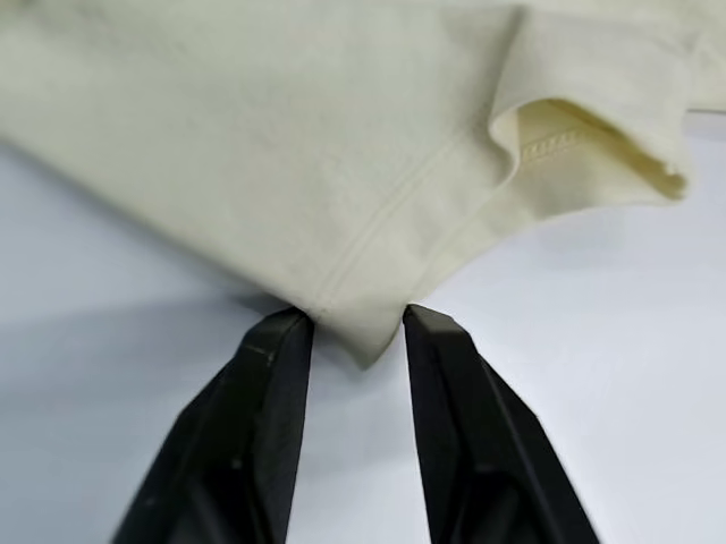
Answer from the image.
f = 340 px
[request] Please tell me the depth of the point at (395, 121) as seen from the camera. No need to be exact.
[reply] 9 centimeters
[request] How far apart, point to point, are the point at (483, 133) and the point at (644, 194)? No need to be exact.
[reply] 5 centimeters
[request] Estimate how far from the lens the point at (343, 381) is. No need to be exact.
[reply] 9 centimeters
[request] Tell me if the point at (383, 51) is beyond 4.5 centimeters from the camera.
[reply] Yes
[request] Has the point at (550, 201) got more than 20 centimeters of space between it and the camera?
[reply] No
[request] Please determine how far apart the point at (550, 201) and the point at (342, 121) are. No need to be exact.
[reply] 6 centimeters
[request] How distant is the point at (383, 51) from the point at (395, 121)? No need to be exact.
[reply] 2 centimeters
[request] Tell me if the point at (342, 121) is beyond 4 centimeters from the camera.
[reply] Yes
